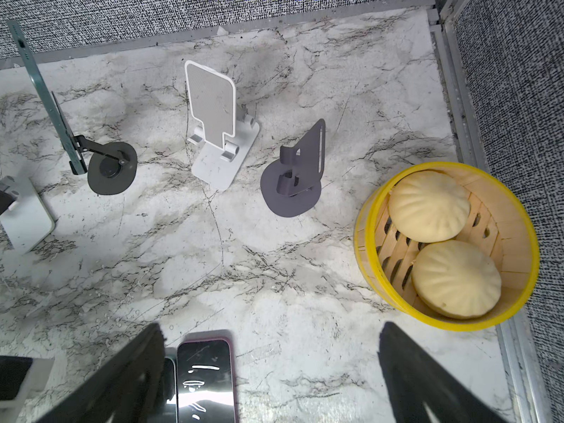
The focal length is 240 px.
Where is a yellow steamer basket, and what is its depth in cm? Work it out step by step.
Pixel: (373, 219)
Opposite edges: (411, 316), (487, 173)
Apparent span = sqrt((487 - 411)^2 + (316 - 173)^2) = 162 px
Actual span ≈ 16.0 cm
Depth = focal length * actual span / apparent span = 240 * 16.0 / 162 = 23.7 cm
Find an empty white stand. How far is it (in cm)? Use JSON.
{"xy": [215, 121], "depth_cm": 28.5}
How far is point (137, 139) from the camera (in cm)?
38.0
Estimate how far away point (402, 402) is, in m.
0.08
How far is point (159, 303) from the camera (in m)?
0.32
